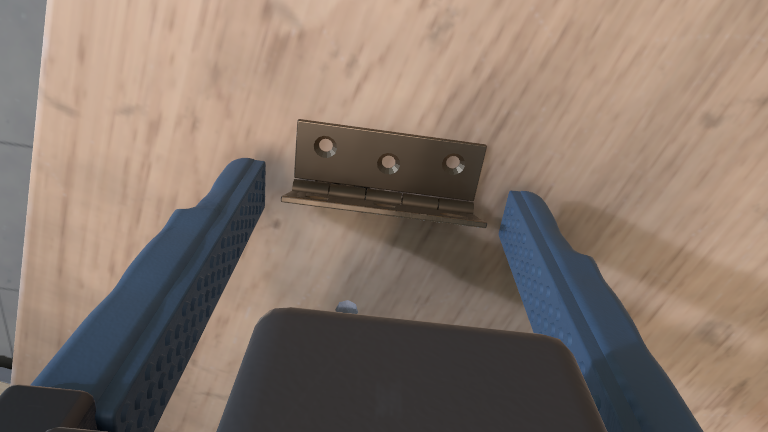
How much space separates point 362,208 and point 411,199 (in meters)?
0.027

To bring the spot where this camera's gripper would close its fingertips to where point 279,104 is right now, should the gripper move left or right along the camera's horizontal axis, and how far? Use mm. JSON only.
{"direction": "left", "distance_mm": 35}

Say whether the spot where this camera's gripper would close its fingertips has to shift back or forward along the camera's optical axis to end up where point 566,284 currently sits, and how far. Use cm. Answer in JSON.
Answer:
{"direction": "back", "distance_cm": 4.9}

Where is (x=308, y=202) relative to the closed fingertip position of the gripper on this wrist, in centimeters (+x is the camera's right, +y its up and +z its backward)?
(-2.4, -0.2, 1.1)

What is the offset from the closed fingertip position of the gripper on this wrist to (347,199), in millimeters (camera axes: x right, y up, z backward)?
(-13, 0, -4)

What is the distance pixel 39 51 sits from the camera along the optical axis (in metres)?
1.025

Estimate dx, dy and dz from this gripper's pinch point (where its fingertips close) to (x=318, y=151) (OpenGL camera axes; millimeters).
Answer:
(-23, 16, -8)

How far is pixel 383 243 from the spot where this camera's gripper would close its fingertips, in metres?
0.030

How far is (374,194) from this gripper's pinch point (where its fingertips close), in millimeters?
11

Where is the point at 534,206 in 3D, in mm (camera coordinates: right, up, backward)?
(45, 3, -155)

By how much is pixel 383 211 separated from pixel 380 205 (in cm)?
1.4

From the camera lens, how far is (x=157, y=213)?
0.623 feet

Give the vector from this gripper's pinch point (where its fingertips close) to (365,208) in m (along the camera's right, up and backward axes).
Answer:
(-0.006, -0.003, 0.010)

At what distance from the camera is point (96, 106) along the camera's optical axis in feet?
0.563

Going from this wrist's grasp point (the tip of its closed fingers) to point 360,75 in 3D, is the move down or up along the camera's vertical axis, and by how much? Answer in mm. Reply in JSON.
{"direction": "up", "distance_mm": 39}

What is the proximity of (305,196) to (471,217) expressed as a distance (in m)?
0.054

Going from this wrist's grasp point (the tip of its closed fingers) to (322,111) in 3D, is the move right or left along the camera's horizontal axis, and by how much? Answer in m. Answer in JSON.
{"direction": "left", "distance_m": 0.021}

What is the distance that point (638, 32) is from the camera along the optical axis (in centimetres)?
15.8

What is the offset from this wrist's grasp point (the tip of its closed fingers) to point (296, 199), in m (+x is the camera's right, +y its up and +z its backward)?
(-0.027, -0.001, 0.011)

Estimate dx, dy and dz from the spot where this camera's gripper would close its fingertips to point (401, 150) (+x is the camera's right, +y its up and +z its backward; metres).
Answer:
(0.005, 0.016, -0.006)
